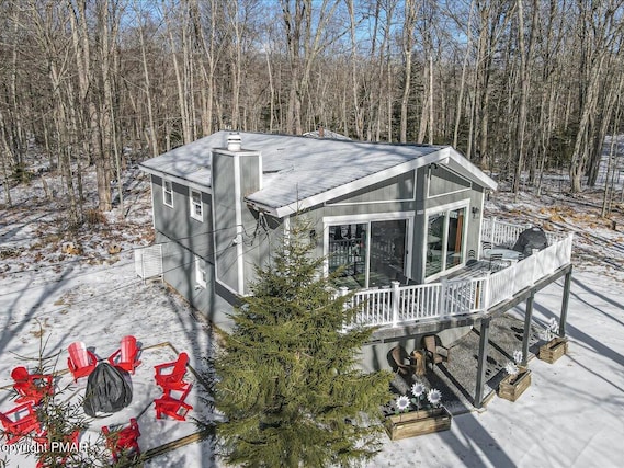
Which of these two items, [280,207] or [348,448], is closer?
[348,448]

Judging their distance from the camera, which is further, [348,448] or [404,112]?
[404,112]

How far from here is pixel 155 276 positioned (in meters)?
15.2

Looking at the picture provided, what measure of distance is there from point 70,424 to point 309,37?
77.6 ft

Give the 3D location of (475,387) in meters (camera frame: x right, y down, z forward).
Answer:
(3.34, 3.14, 9.63)

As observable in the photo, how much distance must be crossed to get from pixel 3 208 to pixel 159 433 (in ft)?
62.4

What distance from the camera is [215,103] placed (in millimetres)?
35235

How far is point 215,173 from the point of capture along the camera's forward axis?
10145 millimetres

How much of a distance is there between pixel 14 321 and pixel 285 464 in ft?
32.5

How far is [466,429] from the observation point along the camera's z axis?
8.70 m

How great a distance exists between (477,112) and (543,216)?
10809 mm

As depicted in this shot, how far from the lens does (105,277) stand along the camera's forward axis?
15.3m

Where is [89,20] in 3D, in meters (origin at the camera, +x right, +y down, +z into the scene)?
(-12.77, -12.26, 26.34)

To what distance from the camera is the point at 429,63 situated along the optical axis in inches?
1024

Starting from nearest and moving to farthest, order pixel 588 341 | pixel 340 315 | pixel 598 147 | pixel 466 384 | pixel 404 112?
pixel 340 315, pixel 466 384, pixel 588 341, pixel 404 112, pixel 598 147

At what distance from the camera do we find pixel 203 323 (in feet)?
40.4

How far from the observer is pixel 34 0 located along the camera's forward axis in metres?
17.6

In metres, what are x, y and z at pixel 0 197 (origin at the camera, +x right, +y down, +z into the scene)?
(-16.43, -1.91, 24.08)

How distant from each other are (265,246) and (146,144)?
34.3m

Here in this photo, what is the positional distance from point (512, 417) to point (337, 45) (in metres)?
36.9

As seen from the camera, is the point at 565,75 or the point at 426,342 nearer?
the point at 426,342

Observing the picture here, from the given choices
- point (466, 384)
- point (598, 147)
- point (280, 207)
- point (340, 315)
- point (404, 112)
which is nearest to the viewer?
point (340, 315)

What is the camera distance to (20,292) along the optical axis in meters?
13.8
